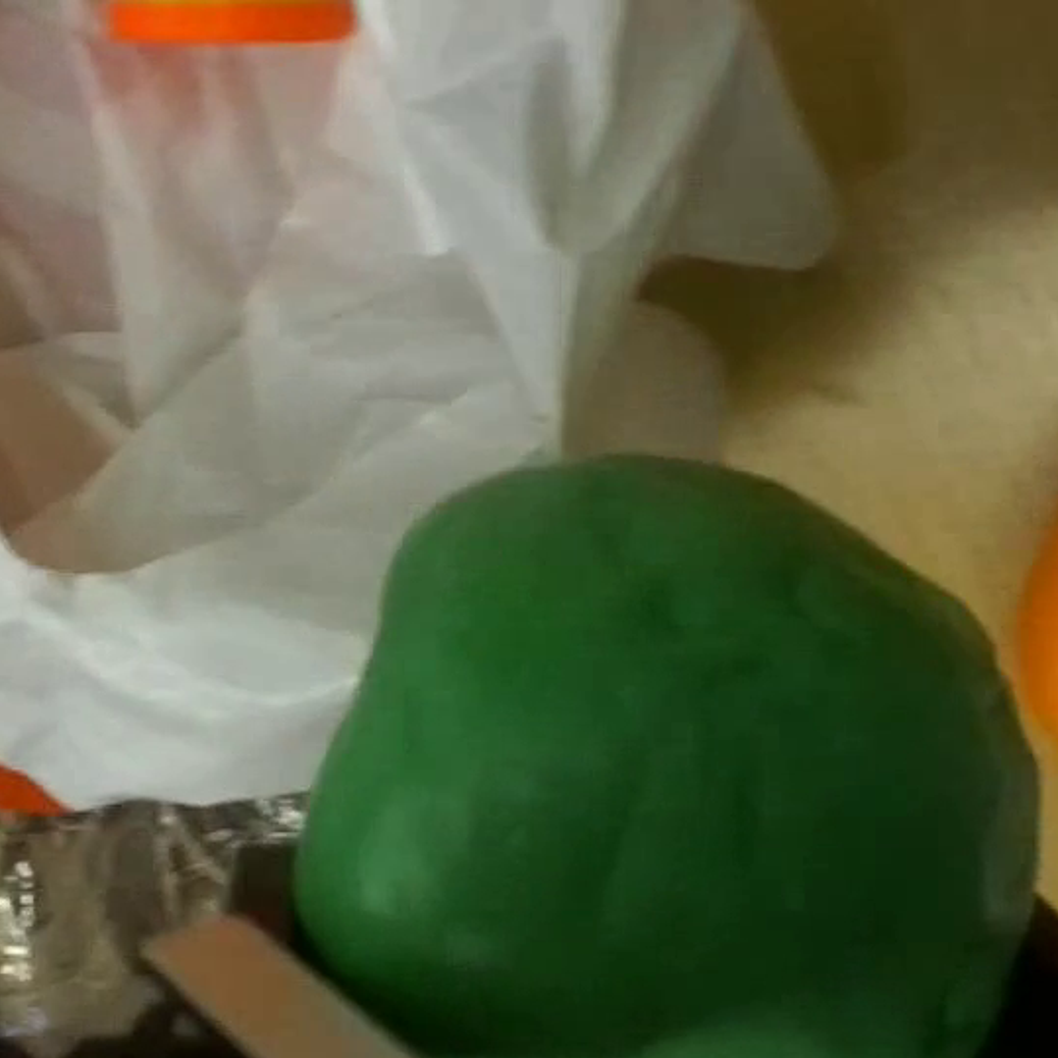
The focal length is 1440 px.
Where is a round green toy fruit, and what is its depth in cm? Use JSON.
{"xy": [656, 786], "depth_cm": 12.3}
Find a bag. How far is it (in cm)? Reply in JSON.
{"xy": [264, 648], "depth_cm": 26.8}
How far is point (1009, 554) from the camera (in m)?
0.305
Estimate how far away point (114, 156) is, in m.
0.334
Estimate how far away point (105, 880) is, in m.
0.412
